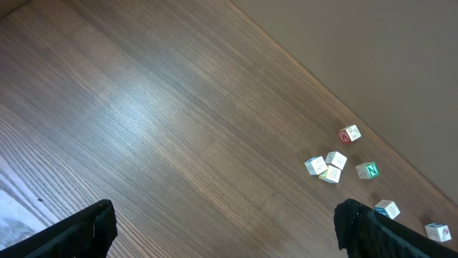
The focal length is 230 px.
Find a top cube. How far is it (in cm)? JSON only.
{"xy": [348, 133], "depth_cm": 52.6}
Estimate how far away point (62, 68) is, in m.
0.457
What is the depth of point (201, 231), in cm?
44.2
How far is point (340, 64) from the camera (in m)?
0.512
